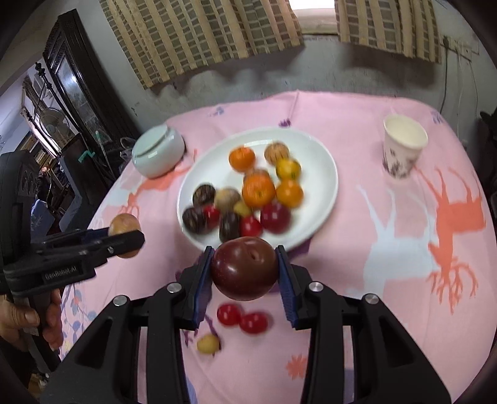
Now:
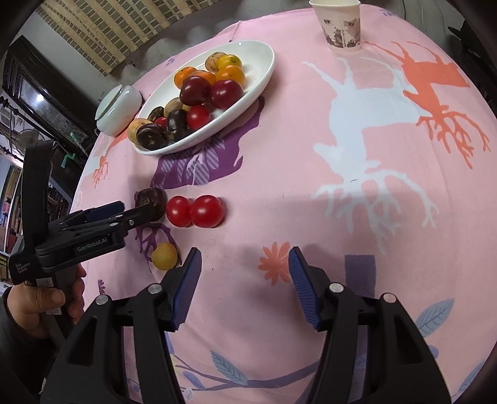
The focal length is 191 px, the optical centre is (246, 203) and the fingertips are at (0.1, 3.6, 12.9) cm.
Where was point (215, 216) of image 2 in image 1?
[259, 329]
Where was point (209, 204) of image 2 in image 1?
[257, 321]
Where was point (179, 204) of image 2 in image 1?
[230, 311]
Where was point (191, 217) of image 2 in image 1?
[239, 323]
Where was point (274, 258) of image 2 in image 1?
[297, 363]
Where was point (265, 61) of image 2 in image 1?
[322, 174]
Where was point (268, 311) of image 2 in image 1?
[285, 394]
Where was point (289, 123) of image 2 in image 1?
[333, 260]
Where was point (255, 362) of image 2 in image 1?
out of view
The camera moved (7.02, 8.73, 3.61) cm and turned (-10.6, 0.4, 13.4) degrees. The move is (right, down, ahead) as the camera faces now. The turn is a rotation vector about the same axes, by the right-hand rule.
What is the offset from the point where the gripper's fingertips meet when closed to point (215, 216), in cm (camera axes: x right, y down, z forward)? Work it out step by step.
Same point in image 1: (259, 329)
Lens distortion: too large to triangulate
Estimated depth ≈ 16.4 cm
Right of the camera = (x - centre x) × depth / focal length = (215 - 246) × 16.4 / 191 = -2.7 cm
Down from the camera = (y - centre y) × depth / focal length = (216 - 203) × 16.4 / 191 = 1.1 cm
From the fingertips = (right, down, depth) - fingertips = (-2.7, 1.1, 16.4) - (0.1, 3.6, 12.9) = (-2.8, -2.5, 3.5) cm
Between the fingers? no
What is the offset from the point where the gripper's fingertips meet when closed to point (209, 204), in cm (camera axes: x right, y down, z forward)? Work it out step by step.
Same point in image 1: (257, 321)
Lens distortion: too large to triangulate
Estimated depth ≈ 16.3 cm
Right of the camera = (x - centre x) × depth / focal length = (209 - 246) × 16.3 / 191 = -3.2 cm
Down from the camera = (y - centre y) × depth / focal length = (204 - 203) × 16.3 / 191 = 0.1 cm
From the fingertips = (right, down, depth) - fingertips = (-3.2, 0.1, 16.3) - (0.1, 3.6, 12.9) = (-3.3, -3.5, 3.4) cm
Between the fingers? no
